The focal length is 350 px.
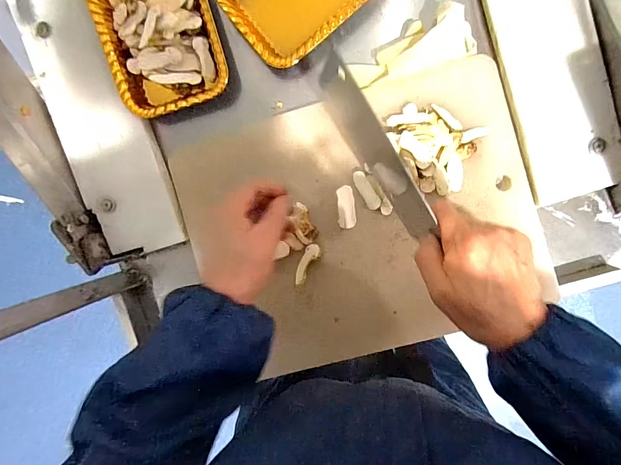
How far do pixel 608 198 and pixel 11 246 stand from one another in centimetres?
70.6

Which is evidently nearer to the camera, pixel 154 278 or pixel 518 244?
pixel 518 244

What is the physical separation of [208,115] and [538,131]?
14.80 inches

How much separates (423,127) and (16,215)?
0.499m

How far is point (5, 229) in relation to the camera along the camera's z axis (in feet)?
1.532

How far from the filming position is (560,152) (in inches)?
13.96

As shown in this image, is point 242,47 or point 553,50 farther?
point 242,47

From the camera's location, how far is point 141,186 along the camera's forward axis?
17.03 inches

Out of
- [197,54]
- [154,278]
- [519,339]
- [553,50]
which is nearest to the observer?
[519,339]

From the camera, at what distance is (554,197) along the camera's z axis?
0.362 metres

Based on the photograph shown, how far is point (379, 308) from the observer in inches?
15.32

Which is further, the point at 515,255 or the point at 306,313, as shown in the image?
the point at 306,313

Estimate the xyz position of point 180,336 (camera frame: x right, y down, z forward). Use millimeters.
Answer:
(-92, 76, 267)

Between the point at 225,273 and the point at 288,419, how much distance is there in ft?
0.388

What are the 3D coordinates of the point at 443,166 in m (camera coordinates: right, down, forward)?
(0.143, -0.070, 0.366)

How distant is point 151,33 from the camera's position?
0.394 m

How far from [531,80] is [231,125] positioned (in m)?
0.337

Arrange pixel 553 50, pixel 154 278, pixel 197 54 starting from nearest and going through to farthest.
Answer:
pixel 553 50 < pixel 197 54 < pixel 154 278

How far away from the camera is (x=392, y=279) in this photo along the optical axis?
38.8 cm

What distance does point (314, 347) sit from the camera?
39.9 cm

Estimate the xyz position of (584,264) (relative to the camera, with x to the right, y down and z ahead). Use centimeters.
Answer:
(31.3, 3.7, 37.3)

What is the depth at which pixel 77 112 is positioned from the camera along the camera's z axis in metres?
0.436

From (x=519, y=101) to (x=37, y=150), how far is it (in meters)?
0.519
